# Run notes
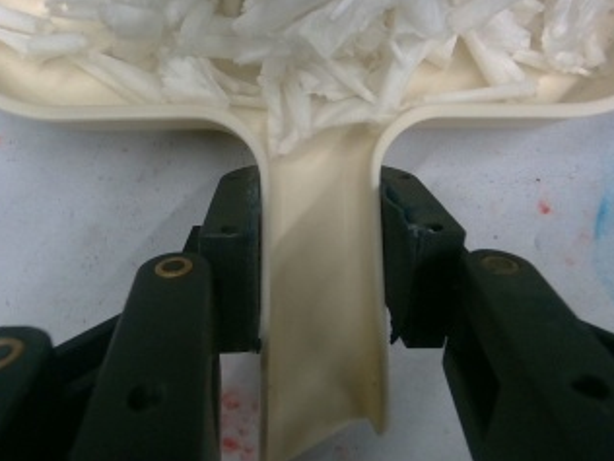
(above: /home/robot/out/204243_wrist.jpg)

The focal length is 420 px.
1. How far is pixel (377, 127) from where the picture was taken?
99 mm.
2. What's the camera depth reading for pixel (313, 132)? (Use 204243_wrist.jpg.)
99 mm.
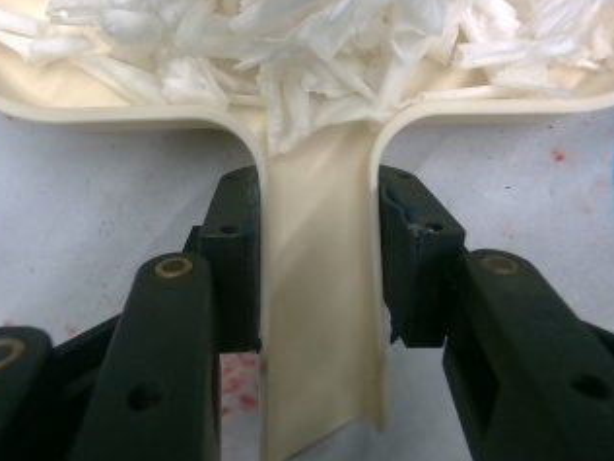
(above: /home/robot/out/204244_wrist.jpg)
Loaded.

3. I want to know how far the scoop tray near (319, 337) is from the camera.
97 mm.
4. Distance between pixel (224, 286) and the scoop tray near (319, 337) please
33 mm.
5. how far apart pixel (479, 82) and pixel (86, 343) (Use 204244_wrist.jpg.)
98 mm.
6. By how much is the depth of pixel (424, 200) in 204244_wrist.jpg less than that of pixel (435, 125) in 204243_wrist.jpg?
21 mm.
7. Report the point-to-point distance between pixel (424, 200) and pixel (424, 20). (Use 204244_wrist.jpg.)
42 mm.
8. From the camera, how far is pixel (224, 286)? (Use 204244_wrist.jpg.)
73 mm.
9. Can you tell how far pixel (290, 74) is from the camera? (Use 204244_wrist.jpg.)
95 mm.
